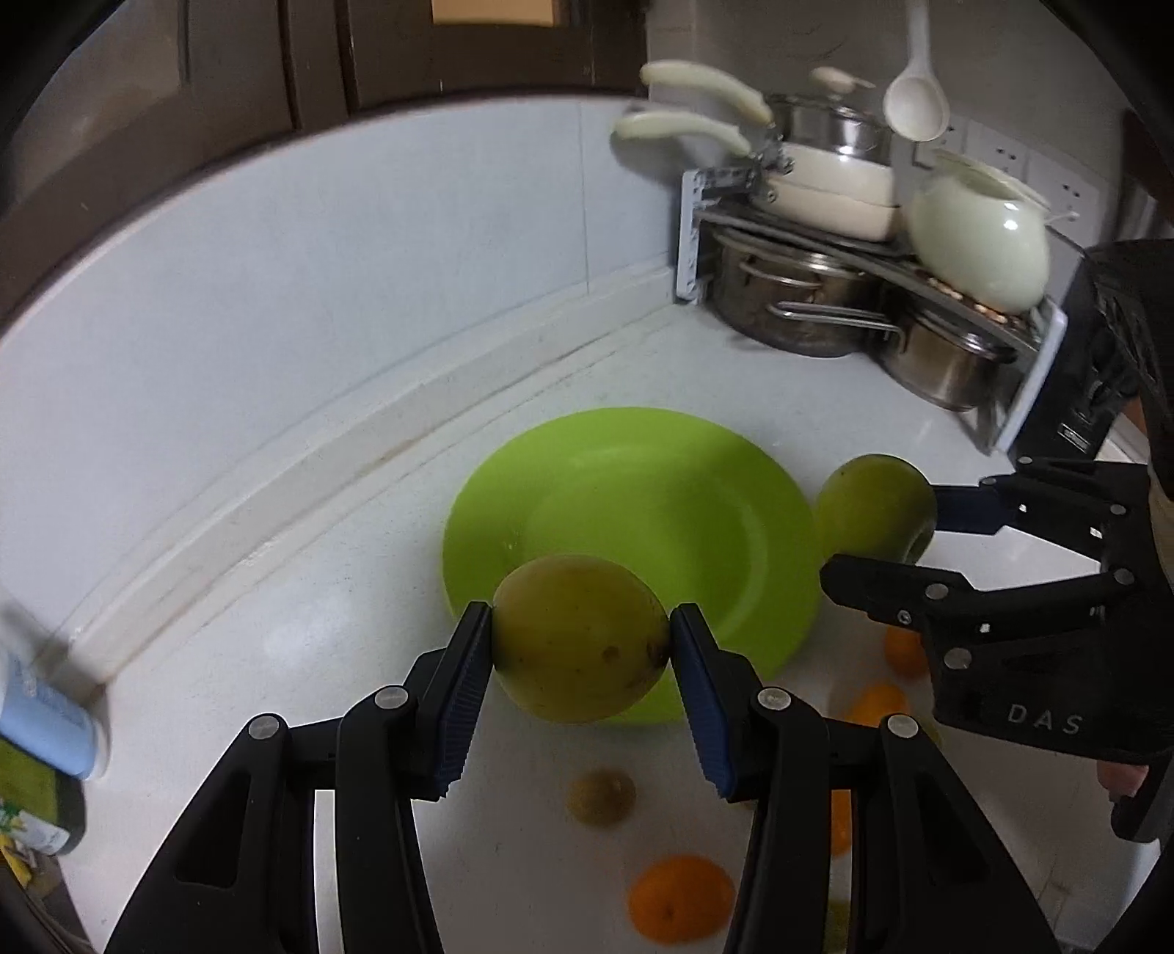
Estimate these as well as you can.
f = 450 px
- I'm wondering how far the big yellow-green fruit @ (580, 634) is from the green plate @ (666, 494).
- Approx. 0.202 m
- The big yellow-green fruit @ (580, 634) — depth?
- Approx. 0.098 m
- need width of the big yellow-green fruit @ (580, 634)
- Approx. 0.043 m
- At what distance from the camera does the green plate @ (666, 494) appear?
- Approx. 0.290 m
